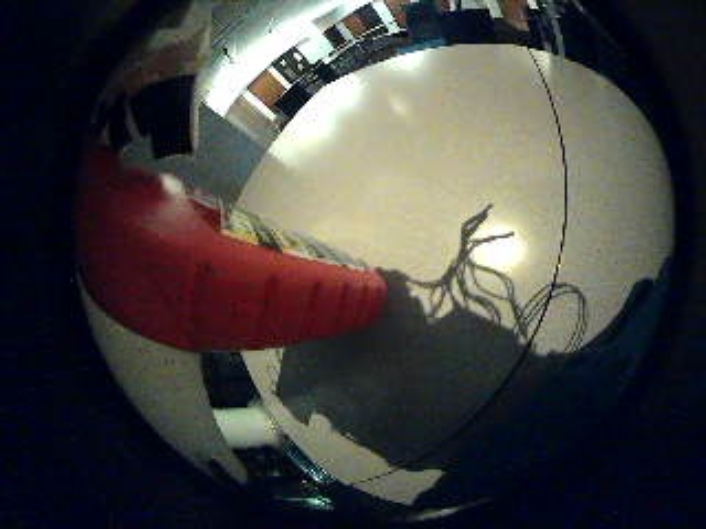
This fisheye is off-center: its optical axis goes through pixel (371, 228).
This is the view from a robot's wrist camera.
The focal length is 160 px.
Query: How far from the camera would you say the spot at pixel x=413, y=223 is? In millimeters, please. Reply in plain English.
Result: Seen from the camera, the spot at pixel x=413, y=223 lies at a depth of 159 millimeters.
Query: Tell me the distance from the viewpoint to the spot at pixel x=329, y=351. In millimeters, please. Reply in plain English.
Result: In this image, the depth of the spot at pixel x=329, y=351 is roughly 139 millimeters.
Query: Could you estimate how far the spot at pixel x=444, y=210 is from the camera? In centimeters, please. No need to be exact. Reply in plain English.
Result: The camera sees the spot at pixel x=444, y=210 at a depth of 15 centimeters.
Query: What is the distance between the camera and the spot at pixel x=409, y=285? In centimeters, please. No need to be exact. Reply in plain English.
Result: The distance between the lens and the spot at pixel x=409, y=285 is 13 centimeters.
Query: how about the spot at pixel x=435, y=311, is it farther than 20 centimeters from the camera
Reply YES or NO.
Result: NO
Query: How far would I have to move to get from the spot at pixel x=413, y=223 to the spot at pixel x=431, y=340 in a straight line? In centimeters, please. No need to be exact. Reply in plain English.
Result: The 3D distance between the spot at pixel x=413, y=223 and the spot at pixel x=431, y=340 comes to 10 centimeters.
